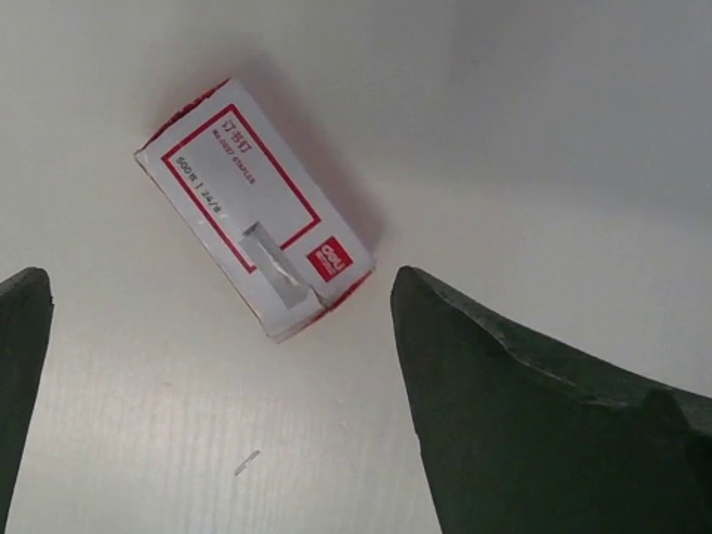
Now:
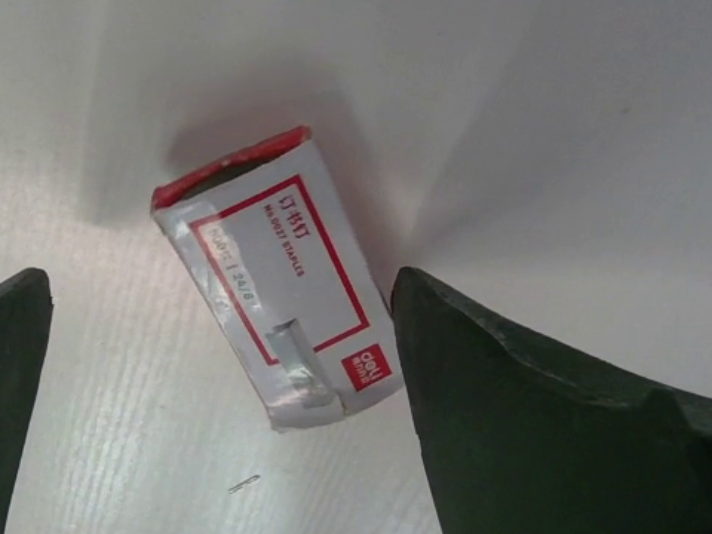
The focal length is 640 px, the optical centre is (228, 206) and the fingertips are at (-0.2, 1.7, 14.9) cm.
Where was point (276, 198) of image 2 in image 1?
[219, 123]
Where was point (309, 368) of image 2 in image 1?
[281, 267]
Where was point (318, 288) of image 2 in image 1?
[269, 192]
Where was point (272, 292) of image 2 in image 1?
[234, 202]
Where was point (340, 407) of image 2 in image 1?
[316, 298]
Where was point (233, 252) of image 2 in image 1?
[197, 173]
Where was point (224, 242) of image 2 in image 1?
[189, 166]
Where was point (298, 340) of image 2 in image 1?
[265, 241]
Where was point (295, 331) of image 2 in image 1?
[261, 233]
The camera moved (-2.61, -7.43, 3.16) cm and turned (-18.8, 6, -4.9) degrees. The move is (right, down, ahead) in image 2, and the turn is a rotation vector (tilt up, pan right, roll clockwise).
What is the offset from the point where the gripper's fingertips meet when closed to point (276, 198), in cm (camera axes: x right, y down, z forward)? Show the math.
In image 1: (219, 123)
Lens distortion: small
Without the rotation = (219, 123) rotated by (18.8, -6, 4.9) degrees = (164, -114)
Parallax in y = -114 - 198 = -312 px
Pixels from centre = -114 - 206 = -320 px
Depth = (focal length * move down - pixels from centre * move ahead) / parallax = (640 * (-7.43) - (-320) * 3.16) / (-312) = (-4755.2 - (-1011.2)) / (-312) = -3744 / (-312) = 12.0 cm
Right of the camera = (x - centre x) * depth / focal length = (276 - 228) * 12.0 / 640 = 0.9 cm
Down from the camera = (y - centre y) * depth / focal length = (198 - 206) * 12.0 / 640 = -0.1 cm
From the fingertips = (right, down, depth) - fingertips = (0.9, -0.1, 12.0) - (-0.2, 1.7, 14.9) = (1.1, -1.8, -2.9) cm
Would closing now pinch that exact spot? no
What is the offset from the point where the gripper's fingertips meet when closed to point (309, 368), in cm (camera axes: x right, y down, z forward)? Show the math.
In image 1: (281, 267)
Lens distortion: small
Without the rotation = (281, 267) rotated by (18.8, -6, 4.9) degrees = (217, 56)
Parallax in y = 56 - 368 = -312 px
Pixels from centre = 56 - 206 = -150 px
Depth = (focal length * move down - pixels from centre * move ahead) / parallax = (640 * (-7.43) - (-150) * 3.16) / (-312) = (-4755.2 - (-474)) / (-312) = -4281.2 / (-312) = 13.7 cm
Right of the camera = (x - centre x) * depth / focal length = (309 - 228) * 13.7 / 640 = 1.7 cm
Down from the camera = (y - centre y) * depth / focal length = (368 - 206) * 13.7 / 640 = 3.5 cm
From the fingertips = (right, down, depth) - fingertips = (1.7, 3.5, 13.7) - (-0.2, 1.7, 14.9) = (1.9, 1.8, -1.2) cm
Would closing now pinch that exact spot? yes
